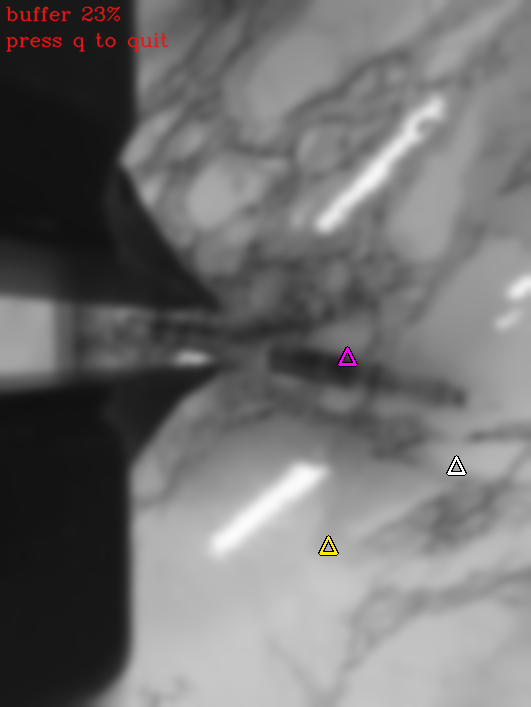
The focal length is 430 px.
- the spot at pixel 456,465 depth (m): 0.12
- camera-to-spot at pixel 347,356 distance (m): 0.13
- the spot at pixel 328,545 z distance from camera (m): 0.14
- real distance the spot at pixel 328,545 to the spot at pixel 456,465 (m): 0.05
